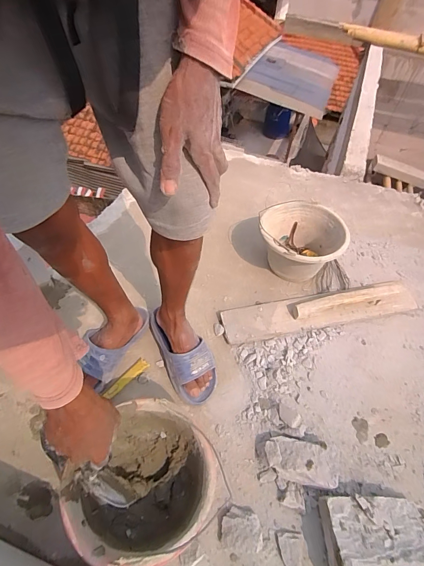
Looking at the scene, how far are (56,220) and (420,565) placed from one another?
0.82 m

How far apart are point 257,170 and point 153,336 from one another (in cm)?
88.0

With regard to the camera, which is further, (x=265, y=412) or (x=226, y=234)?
(x=226, y=234)

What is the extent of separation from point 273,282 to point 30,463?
30.06 inches

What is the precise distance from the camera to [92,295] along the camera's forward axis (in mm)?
679

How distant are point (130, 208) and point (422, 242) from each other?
41.46 inches

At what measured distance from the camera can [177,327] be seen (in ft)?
2.50

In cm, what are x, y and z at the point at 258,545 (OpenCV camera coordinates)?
(8.5, 47.7, 59.3)

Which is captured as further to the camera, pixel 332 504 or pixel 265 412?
pixel 265 412

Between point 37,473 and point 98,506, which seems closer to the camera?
point 98,506

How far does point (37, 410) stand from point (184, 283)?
45.6 centimetres

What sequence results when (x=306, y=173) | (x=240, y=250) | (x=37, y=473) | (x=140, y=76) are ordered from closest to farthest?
1. (x=140, y=76)
2. (x=37, y=473)
3. (x=240, y=250)
4. (x=306, y=173)

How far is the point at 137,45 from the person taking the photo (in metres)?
0.35

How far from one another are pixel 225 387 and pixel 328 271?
1.689 ft

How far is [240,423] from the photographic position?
2.479 ft

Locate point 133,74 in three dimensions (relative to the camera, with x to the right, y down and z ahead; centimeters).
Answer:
(-8.8, -23.5, 36.8)

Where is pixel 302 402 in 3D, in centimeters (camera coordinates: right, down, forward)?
(22.1, 29.1, 79.6)

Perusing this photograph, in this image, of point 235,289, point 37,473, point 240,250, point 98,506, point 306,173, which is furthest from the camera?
point 306,173

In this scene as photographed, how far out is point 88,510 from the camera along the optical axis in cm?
55.7

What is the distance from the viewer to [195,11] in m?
0.32

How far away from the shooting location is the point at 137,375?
0.80 metres

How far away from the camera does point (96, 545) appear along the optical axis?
0.49m

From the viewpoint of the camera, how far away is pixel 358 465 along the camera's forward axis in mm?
718
